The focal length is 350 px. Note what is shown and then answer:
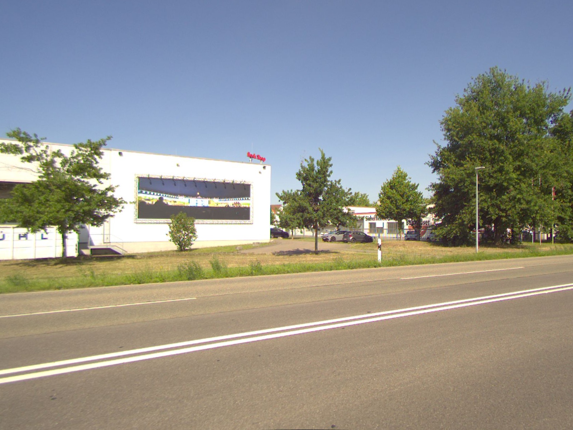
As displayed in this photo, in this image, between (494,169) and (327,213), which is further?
(494,169)

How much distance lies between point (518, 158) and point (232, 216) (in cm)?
2770

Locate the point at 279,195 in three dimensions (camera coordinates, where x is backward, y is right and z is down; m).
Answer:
(-24.14, -0.46, -1.29)

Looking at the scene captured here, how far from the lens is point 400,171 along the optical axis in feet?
115

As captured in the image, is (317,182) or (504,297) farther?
(317,182)

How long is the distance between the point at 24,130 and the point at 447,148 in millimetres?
32154

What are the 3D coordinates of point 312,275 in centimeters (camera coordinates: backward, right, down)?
(-1042, 77, 173)

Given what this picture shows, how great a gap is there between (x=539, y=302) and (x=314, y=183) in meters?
16.0

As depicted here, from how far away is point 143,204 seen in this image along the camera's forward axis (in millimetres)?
34807

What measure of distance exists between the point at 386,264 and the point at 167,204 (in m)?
27.4

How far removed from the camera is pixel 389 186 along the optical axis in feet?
116

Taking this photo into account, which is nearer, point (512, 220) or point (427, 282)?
point (427, 282)

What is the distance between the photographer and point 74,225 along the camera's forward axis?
16186mm

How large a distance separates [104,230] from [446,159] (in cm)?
3215

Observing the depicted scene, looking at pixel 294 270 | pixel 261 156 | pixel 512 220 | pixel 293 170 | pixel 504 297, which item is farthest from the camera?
pixel 261 156

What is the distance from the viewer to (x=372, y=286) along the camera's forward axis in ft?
27.2

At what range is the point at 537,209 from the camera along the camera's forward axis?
27.0m

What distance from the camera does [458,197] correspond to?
103 ft

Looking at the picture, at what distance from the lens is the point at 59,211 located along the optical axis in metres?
14.8

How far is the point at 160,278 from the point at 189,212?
1072 inches

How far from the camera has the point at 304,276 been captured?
408 inches

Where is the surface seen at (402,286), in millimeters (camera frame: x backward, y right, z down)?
(-7931, 2660, 1578)

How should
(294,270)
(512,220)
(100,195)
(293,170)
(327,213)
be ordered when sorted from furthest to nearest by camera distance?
1. (512,220)
2. (293,170)
3. (327,213)
4. (100,195)
5. (294,270)
